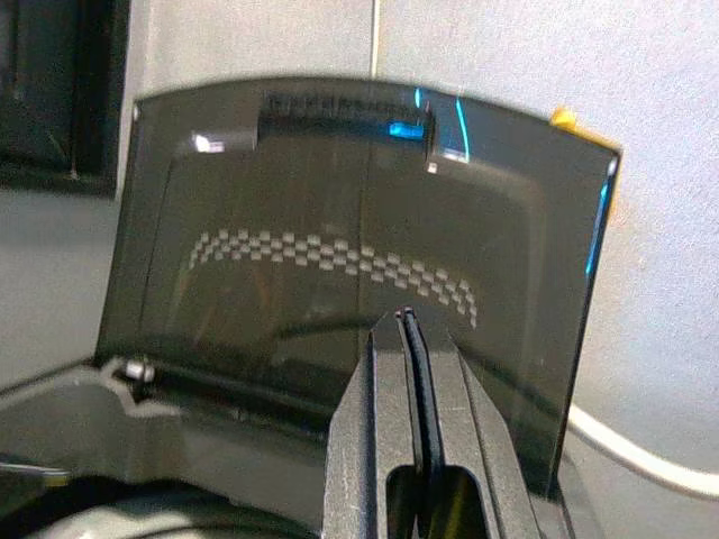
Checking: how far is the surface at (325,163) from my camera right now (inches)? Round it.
15in
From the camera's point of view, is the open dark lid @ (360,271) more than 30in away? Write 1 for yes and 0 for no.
0
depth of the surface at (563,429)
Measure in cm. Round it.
33cm
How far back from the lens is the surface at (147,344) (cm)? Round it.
43cm
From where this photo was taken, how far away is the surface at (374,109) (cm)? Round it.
36cm
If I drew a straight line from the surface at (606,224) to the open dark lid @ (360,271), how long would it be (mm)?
190mm
